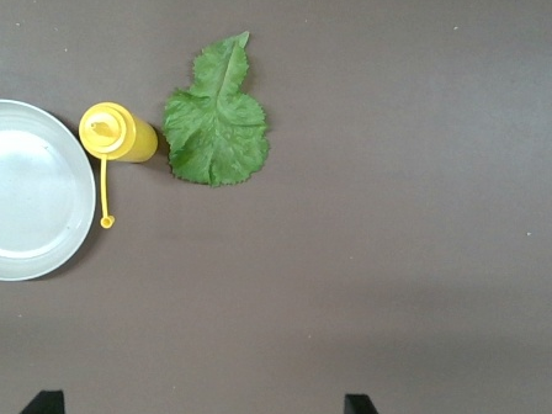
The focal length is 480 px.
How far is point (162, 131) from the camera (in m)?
0.538
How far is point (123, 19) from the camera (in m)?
0.523
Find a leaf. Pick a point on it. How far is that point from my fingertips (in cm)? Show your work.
Where the fingertips would meet: pixel (208, 404), depth ~ 16.4 cm
Leaf: pixel (216, 125), depth ~ 52.4 cm
Ahead = object depth - fingertip depth = 52.4 - 16.4 = 36.0 cm
Right of the fingertips ~ -1.5 cm
Down from the fingertips ~ -17.6 cm
Total distance = sqrt(ahead**2 + right**2 + down**2) = sqrt(36.0**2 + (-1.5)**2 + (-17.6)**2) = 40.1 cm
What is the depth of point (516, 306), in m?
0.566
